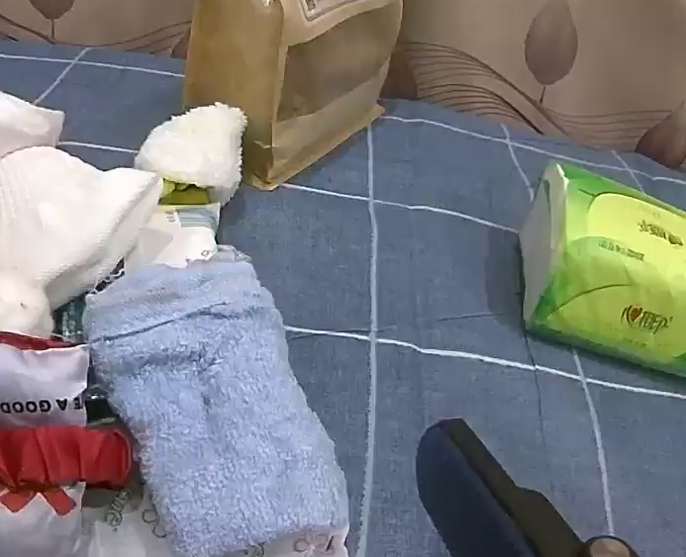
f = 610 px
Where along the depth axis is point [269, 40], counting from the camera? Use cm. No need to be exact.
about 32 cm
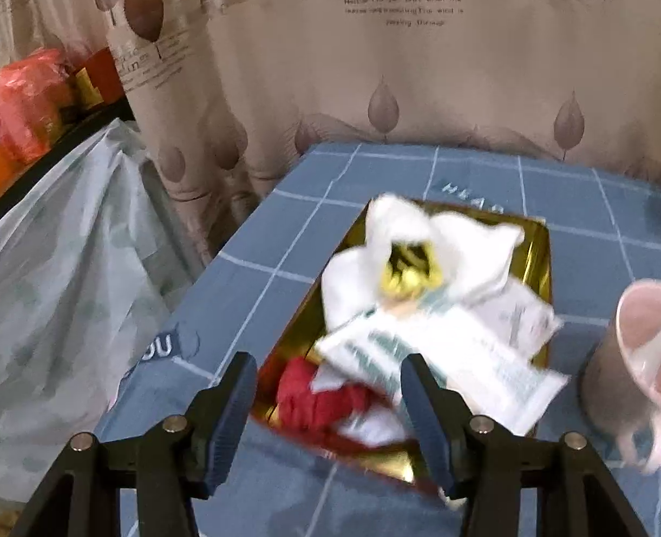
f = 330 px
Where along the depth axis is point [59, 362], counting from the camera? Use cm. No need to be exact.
about 49 cm
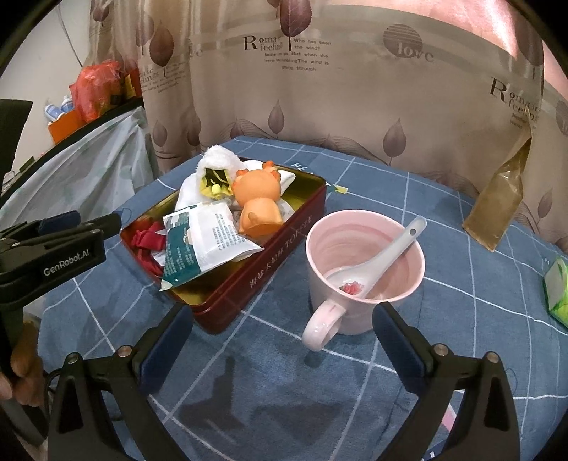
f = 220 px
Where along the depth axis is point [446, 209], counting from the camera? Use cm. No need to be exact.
about 32 cm
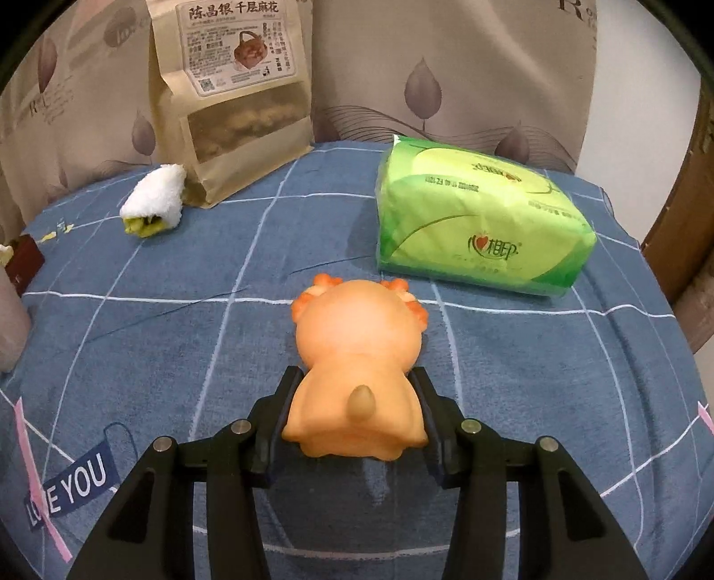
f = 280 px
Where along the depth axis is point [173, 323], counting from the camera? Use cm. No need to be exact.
about 14 cm
